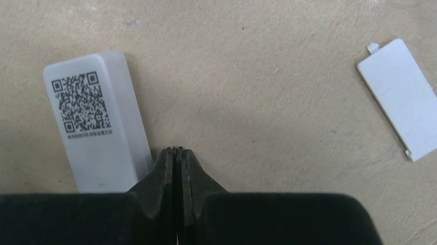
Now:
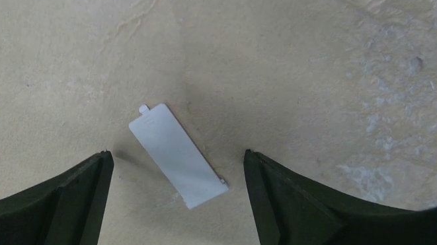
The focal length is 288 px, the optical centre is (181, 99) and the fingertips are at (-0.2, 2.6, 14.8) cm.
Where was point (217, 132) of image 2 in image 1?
out of view
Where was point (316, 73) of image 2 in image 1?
out of view
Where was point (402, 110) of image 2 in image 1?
out of view
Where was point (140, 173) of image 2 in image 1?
[357, 125]
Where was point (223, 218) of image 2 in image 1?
out of view
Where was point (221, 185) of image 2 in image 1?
out of view
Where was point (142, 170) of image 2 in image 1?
[359, 121]
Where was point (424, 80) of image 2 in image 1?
out of view
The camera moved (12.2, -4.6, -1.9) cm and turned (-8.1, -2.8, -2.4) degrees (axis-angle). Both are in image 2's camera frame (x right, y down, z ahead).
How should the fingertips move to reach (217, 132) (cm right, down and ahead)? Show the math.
Same point in image 1: out of view, so can't triangulate
Depth by eye ≈ 15.1 cm
Right of the camera = (x − centre x) × depth ÷ focal length = (217 − 181) × 15.1 ÷ 288 = 1.9 cm
Down from the camera = (y − centre y) × depth ÷ focal length = (132 − 99) × 15.1 ÷ 288 = 1.7 cm
Offset = (right, down, depth) − fingertips = (1.9, 1.7, 15.1) − (-0.2, 2.6, 14.8) = (2.1, -0.9, 0.3) cm
Is that point where the fingertips would close? maybe
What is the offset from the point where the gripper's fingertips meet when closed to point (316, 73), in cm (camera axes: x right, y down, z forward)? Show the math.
Same point in image 1: out of view, so can't triangulate
Depth by eye ≈ 13.6 cm
Right of the camera = (x − centre x) × depth ÷ focal length = (316 − 181) × 13.6 ÷ 288 = 6.4 cm
Down from the camera = (y − centre y) × depth ÷ focal length = (73 − 99) × 13.6 ÷ 288 = -1.2 cm
Offset = (right, down, depth) − fingertips = (6.4, -1.2, 13.6) − (-0.2, 2.6, 14.8) = (6.6, -3.8, -1.2) cm
Is that point where the fingertips would close? no
